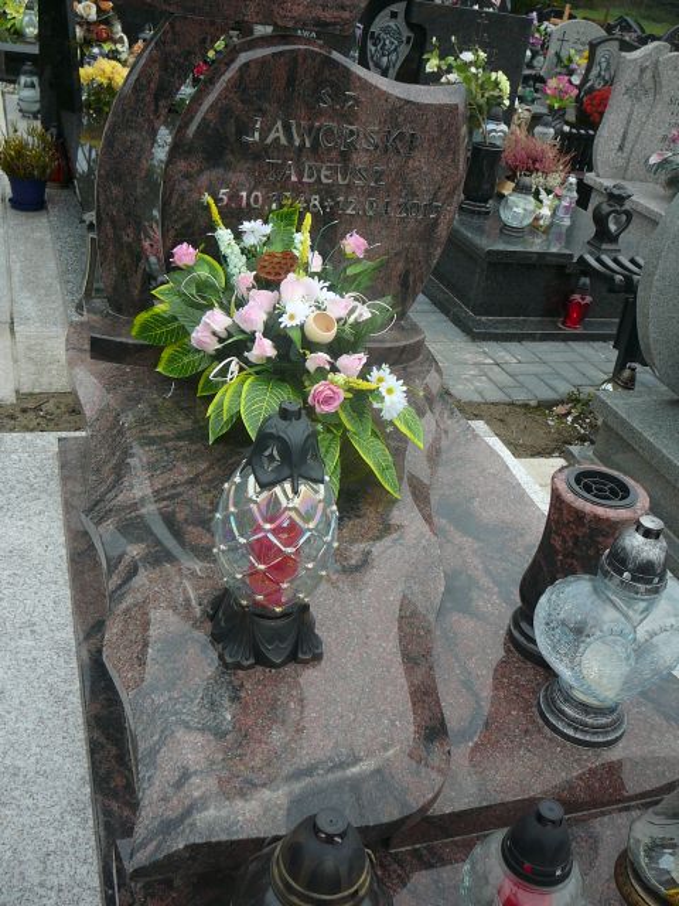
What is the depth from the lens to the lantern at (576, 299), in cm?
375.6
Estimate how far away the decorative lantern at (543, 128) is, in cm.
575.0
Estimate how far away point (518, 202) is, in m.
3.78
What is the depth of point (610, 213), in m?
3.76
